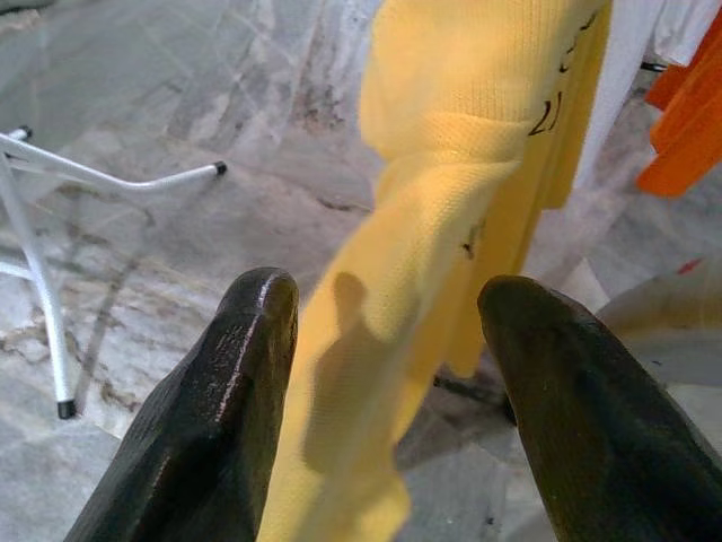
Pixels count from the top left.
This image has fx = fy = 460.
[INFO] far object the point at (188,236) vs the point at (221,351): point at (188,236)
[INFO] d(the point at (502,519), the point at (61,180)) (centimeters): 110
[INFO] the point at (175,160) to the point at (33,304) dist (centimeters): 41
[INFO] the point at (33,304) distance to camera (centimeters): 87
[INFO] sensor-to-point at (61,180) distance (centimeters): 101
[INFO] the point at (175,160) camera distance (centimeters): 103
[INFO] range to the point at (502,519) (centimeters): 67
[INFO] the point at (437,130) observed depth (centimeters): 14
